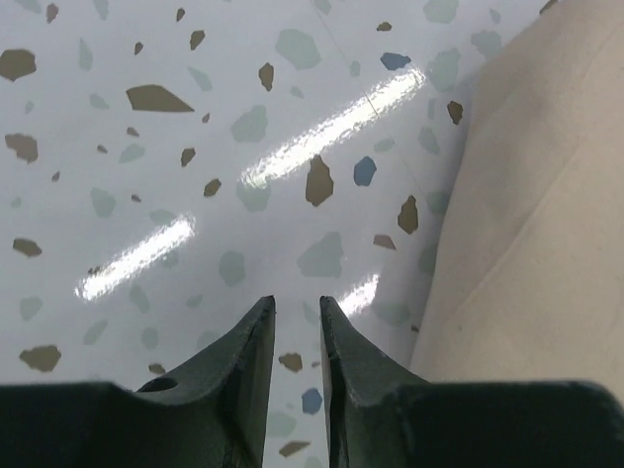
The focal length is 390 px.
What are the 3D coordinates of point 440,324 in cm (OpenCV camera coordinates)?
(5.4, 3.8, 16.0)

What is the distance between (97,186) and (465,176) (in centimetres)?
17.9

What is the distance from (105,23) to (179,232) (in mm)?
108

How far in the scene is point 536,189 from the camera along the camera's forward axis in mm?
146

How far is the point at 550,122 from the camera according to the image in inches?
5.69

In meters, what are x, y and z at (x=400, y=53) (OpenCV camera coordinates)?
(0.047, -0.095, 0.203)

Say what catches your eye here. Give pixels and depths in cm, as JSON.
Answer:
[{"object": "cloth", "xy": [551, 195], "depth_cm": 14.5}]

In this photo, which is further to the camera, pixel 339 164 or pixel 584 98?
pixel 339 164

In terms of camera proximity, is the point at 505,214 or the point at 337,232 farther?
the point at 337,232

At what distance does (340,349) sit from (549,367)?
0.360ft

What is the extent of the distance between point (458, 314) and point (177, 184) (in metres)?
0.148

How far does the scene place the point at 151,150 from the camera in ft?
0.647

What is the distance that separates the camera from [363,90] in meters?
0.203

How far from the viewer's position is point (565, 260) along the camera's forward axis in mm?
147

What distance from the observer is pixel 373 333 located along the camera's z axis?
0.216 meters

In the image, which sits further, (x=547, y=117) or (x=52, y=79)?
(x=52, y=79)

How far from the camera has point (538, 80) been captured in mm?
146

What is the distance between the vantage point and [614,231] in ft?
0.479
